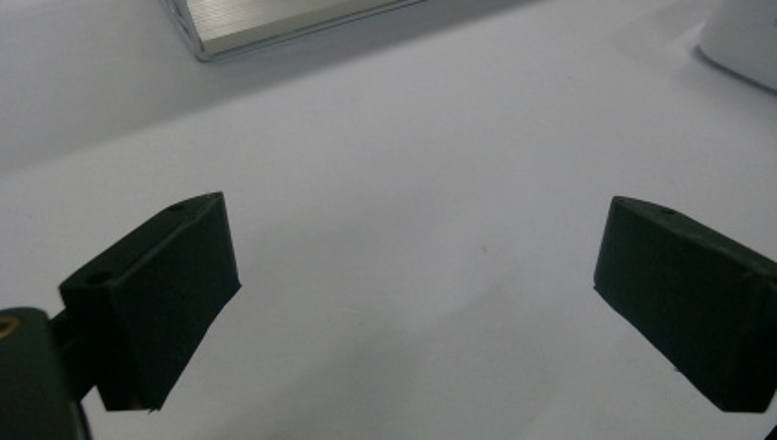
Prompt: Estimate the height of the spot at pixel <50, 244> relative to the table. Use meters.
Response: ~0.000 m

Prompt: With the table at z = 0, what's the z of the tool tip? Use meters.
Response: ~0.051 m

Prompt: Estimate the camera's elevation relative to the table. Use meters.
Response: ~0.141 m

